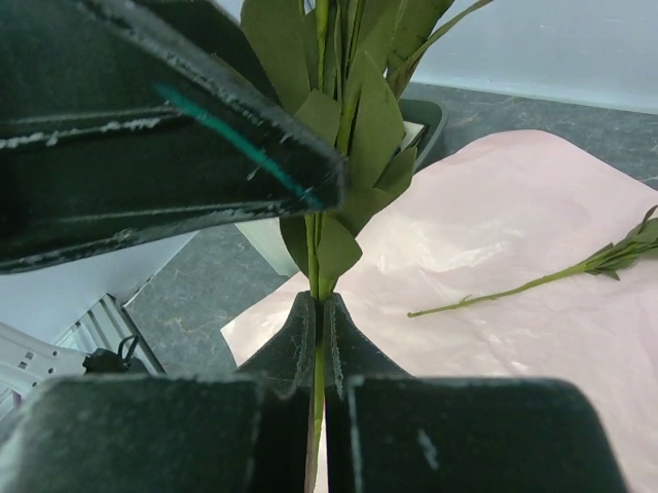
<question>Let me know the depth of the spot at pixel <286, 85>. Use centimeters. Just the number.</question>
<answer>12</answer>
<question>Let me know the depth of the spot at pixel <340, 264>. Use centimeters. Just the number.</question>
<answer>13</answer>
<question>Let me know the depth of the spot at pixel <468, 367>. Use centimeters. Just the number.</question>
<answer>44</answer>
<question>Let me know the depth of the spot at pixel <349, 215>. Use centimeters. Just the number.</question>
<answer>12</answer>
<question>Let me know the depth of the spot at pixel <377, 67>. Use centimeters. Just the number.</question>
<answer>12</answer>
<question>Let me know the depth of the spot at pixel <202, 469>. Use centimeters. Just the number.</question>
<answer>3</answer>
